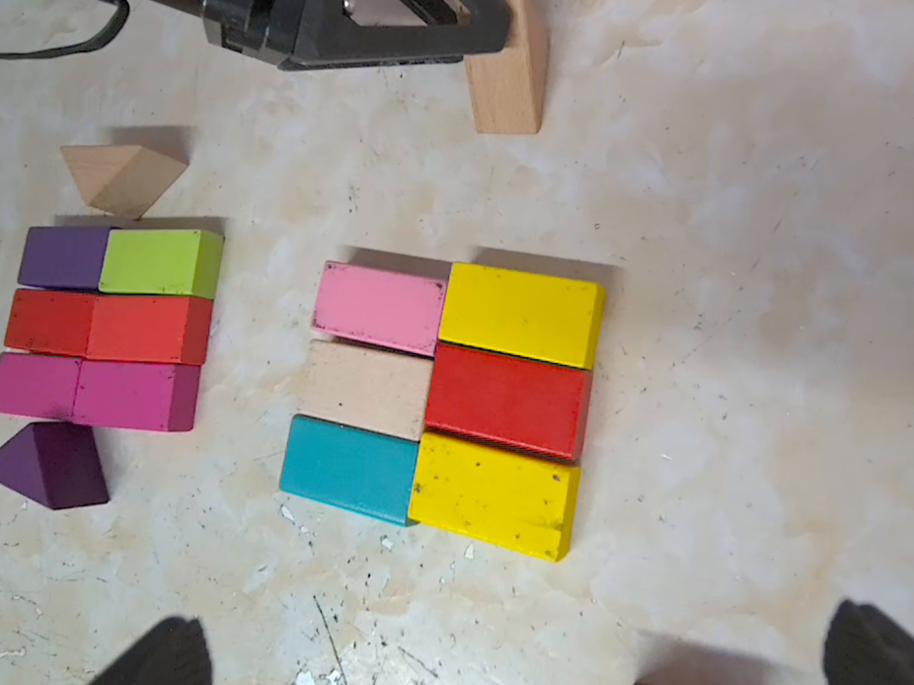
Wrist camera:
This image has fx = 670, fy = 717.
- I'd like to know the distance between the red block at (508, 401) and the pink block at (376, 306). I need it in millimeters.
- About 69 millimeters.
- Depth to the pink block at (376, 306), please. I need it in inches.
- About 10.9 inches.
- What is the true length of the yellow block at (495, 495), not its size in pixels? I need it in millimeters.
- About 62 millimeters.
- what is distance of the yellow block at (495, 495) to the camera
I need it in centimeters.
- About 24.5 centimeters.
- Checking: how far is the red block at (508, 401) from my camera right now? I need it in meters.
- About 0.251 meters.
